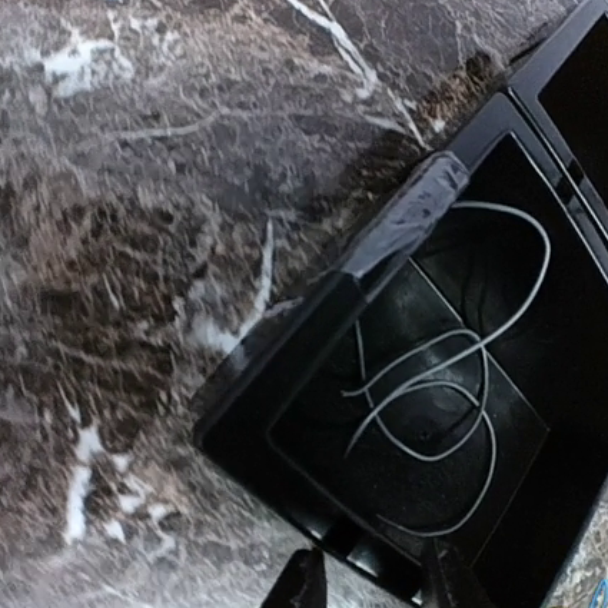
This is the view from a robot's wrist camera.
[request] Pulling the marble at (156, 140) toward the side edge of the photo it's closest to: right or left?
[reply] Left
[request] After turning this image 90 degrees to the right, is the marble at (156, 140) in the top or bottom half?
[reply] Top
